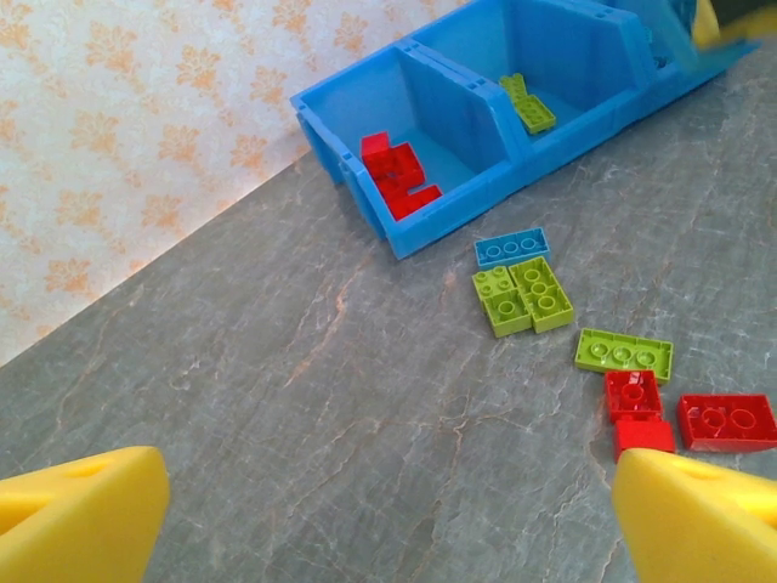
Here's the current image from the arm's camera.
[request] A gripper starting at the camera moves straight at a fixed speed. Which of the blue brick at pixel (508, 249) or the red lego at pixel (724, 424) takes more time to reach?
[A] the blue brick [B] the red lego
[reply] [A] the blue brick
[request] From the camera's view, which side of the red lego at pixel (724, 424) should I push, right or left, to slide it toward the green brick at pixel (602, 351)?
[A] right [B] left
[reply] [A] right
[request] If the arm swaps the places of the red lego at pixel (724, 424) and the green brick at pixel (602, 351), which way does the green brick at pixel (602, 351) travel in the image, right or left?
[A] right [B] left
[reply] [A] right
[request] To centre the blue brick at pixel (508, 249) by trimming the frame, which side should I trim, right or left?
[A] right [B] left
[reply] [B] left
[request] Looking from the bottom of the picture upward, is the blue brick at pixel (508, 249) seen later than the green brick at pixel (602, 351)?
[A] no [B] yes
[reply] [B] yes
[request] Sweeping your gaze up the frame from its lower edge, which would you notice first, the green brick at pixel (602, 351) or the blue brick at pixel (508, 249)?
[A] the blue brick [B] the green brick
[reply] [B] the green brick
